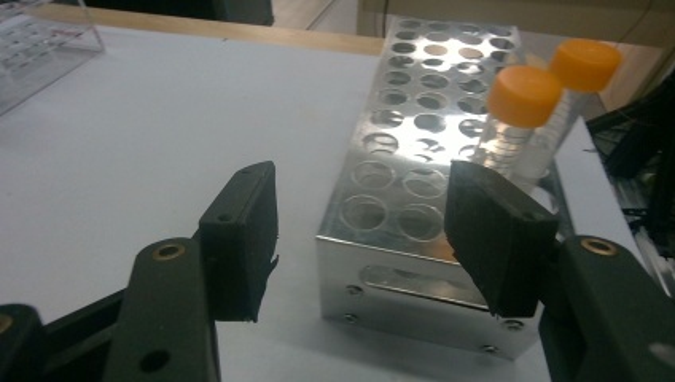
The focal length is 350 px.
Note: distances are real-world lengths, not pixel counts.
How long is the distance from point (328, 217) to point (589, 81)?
0.355 ft

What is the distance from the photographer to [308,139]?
0.973ft

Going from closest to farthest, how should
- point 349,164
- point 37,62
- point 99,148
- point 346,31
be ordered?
point 349,164, point 99,148, point 37,62, point 346,31

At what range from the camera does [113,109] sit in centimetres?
32.8

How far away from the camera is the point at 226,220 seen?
75 millimetres

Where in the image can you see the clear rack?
[39, 48]

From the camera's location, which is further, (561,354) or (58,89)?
(58,89)

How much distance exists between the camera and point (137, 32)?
446 mm

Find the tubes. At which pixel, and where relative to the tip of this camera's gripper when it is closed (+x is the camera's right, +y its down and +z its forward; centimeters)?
(518, 120), offset (5.0, -3.0, 0.0)

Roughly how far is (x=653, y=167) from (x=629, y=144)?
13.1 centimetres

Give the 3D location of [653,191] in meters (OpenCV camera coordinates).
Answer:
(0.980, 0.003, 1.065)

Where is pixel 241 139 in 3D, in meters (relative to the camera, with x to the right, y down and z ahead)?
(-0.082, -0.044, 0.296)

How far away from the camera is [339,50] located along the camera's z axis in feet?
1.494

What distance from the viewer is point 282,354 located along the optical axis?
0.175 m

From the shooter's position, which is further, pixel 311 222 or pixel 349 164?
pixel 311 222

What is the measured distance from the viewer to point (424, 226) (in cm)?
14.0

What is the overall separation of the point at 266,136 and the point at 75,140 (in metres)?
0.163

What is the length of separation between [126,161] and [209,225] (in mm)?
250

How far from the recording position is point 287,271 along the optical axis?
8.20 inches
